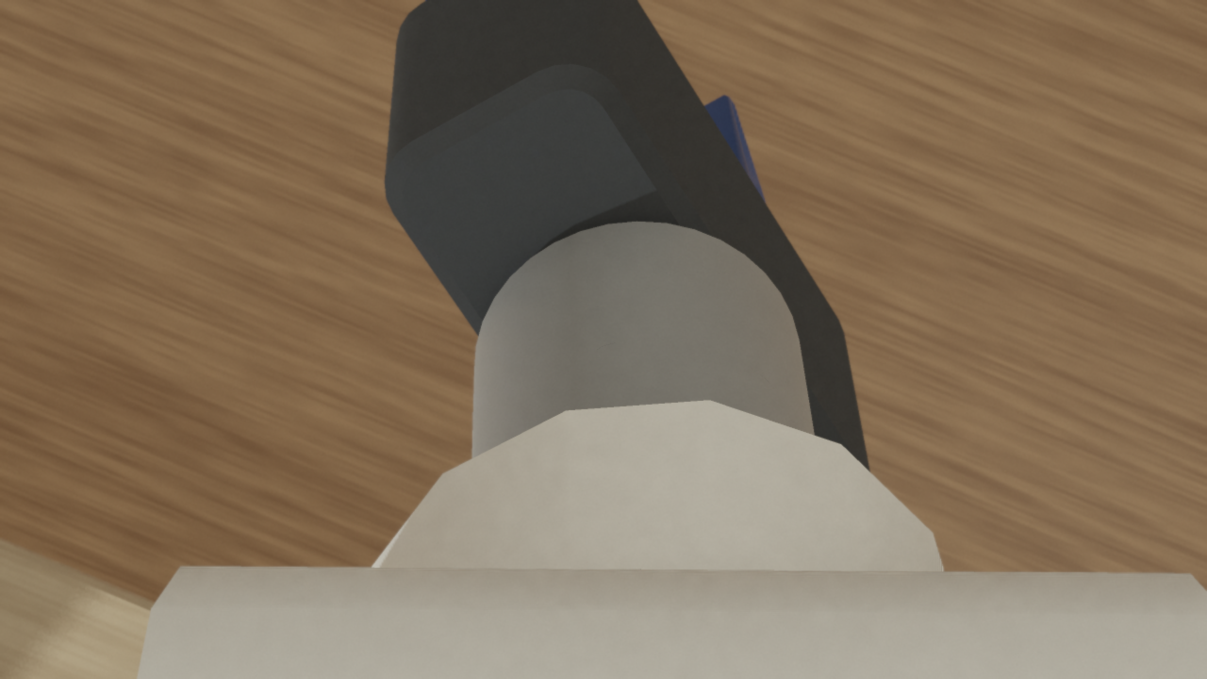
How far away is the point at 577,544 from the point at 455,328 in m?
1.191

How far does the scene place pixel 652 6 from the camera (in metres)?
1.560

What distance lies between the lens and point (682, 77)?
501 millimetres

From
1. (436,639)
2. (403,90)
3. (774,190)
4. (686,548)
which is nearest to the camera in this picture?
(436,639)

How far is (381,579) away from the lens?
33.4 cm

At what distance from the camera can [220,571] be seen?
0.338 meters

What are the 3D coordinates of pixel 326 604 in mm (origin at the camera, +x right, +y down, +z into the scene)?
(-28, 26, 321)

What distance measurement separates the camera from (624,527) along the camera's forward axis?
35.6cm

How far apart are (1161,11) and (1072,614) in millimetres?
1273

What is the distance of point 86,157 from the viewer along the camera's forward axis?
5.092 ft

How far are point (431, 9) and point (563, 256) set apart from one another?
61mm

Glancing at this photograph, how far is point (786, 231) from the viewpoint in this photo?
1.548 m

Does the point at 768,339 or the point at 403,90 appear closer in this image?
the point at 768,339

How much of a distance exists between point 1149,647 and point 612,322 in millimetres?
129

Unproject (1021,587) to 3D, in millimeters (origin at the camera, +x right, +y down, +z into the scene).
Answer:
(43, 25, 333)

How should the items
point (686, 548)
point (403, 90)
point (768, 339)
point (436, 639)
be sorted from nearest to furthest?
point (436, 639) < point (686, 548) < point (768, 339) < point (403, 90)

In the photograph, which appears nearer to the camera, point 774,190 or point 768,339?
point 768,339

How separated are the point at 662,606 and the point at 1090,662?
0.042 meters

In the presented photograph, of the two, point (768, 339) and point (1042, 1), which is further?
point (1042, 1)

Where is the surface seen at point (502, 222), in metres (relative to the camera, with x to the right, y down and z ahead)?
(-0.014, -0.017, 0.456)

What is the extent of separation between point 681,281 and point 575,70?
3.4cm

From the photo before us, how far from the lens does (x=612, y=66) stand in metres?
0.455

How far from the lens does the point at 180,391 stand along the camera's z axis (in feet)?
5.050
